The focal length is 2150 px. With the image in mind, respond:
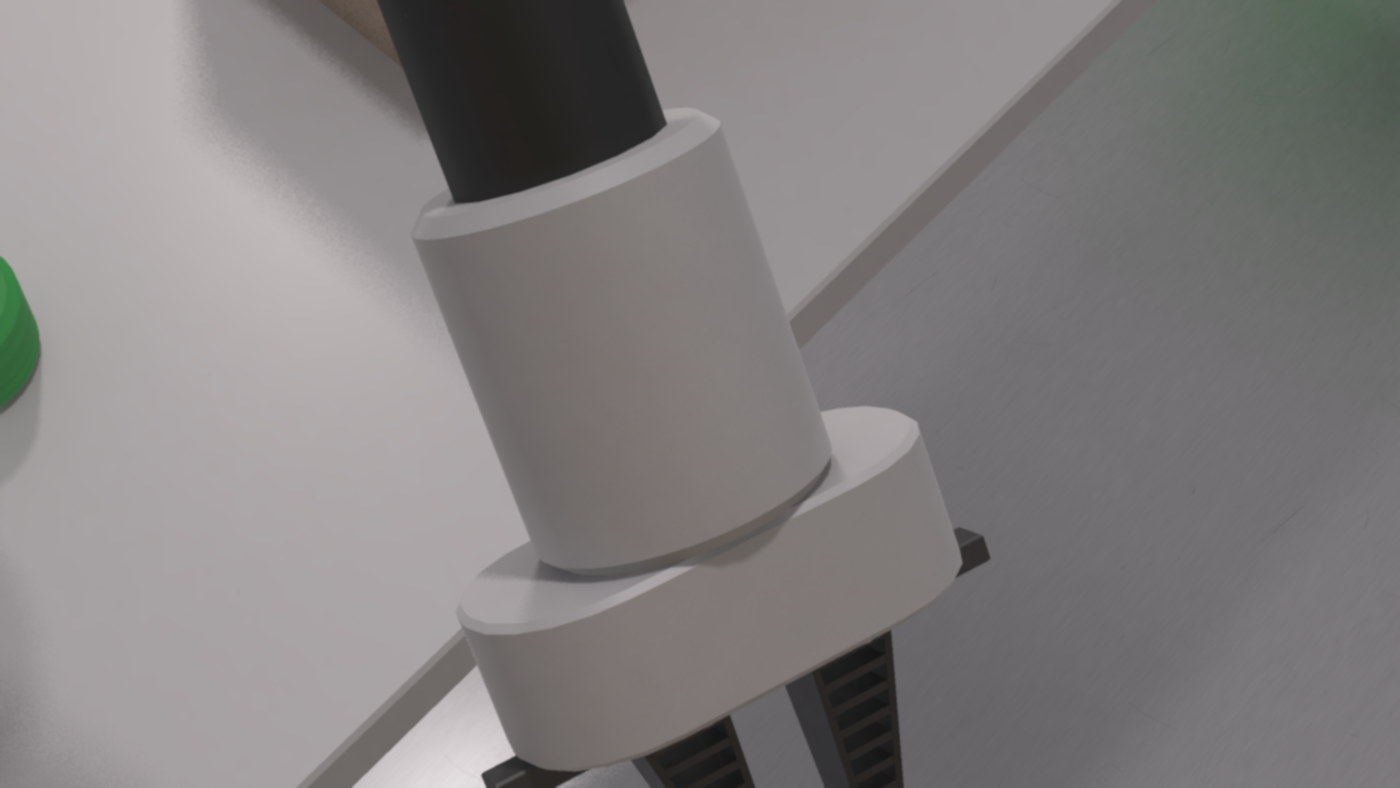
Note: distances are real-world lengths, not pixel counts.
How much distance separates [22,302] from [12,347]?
18 mm

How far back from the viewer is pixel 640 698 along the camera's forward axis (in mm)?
374

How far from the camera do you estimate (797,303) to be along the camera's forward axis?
826 millimetres

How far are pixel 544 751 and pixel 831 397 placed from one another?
1.464 m

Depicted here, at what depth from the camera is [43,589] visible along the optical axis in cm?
75.8

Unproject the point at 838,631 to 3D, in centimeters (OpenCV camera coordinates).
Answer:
(2.5, 4.3, 38.7)

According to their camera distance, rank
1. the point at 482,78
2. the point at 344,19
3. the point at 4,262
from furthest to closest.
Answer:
1. the point at 344,19
2. the point at 4,262
3. the point at 482,78

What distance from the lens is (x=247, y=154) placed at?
0.872m

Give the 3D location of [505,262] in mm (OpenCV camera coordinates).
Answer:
(-33, -22, 359)

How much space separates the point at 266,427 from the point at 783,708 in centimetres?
93.4

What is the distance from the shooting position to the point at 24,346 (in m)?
0.798

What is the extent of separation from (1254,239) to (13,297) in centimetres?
136.8

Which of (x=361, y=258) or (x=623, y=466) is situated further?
(x=361, y=258)

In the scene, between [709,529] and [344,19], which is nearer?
[709,529]

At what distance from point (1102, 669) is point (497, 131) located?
1.397 meters

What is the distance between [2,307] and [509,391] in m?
0.471

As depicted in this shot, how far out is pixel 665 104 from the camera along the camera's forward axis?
34.84 inches

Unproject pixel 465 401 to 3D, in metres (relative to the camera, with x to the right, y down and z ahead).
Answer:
(-0.087, 0.003, 0.802)

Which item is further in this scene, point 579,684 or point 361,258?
point 361,258

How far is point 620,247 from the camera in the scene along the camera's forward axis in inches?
14.08

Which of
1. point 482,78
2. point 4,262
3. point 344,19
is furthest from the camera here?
point 344,19

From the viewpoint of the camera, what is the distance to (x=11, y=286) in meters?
0.793

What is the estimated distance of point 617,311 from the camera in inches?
14.17
